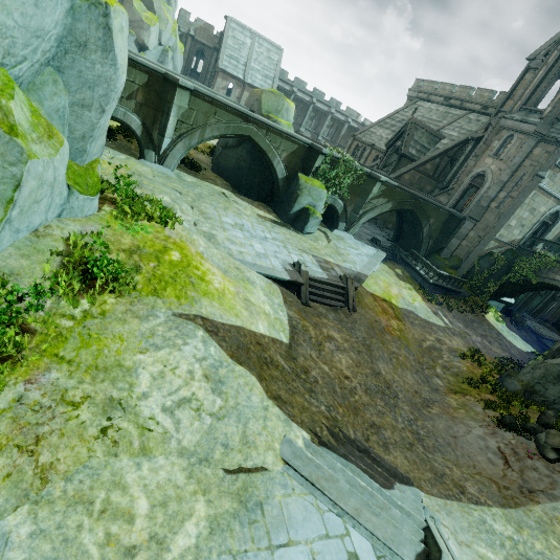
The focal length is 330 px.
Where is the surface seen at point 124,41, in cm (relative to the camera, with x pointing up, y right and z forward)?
(651, -430, 947)

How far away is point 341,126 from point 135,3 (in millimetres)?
34510

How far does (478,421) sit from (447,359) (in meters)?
5.83

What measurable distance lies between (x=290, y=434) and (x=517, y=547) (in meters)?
7.20

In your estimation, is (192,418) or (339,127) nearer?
(192,418)

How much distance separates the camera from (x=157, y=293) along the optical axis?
8.84m

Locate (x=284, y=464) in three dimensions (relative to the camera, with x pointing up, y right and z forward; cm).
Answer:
(-405, 8, 711)

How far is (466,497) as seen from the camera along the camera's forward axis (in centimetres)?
1002

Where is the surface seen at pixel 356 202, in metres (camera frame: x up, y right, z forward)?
(5.72, 5.68, 25.82)

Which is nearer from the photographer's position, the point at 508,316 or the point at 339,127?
the point at 508,316

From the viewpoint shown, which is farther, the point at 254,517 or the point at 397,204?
the point at 397,204

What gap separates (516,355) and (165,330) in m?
27.2

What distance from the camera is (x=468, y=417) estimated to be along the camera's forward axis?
14187mm

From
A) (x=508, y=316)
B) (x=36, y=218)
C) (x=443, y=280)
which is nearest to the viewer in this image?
(x=36, y=218)

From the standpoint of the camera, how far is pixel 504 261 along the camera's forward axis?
96.0ft

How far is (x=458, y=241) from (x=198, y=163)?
899 inches

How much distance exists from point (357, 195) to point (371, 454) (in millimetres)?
19842

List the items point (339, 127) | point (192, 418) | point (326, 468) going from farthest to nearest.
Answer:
point (339, 127), point (326, 468), point (192, 418)

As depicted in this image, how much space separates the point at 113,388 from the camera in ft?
21.0

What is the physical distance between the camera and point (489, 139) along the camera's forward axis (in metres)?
30.4

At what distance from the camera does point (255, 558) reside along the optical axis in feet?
17.6

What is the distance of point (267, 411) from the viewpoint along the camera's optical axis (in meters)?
7.94

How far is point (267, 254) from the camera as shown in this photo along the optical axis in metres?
16.8
